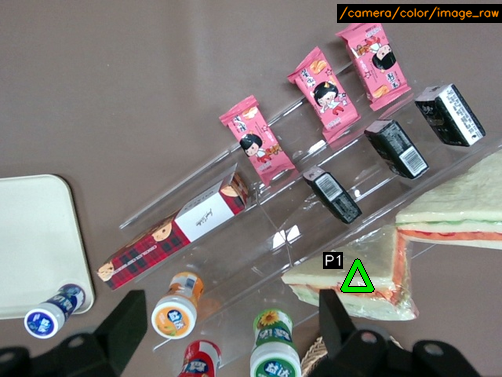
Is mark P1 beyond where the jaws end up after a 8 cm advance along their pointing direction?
Yes.
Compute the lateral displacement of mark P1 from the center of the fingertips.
The side offset from the fingertips to mark P1 works out to 11.2 cm to the right.
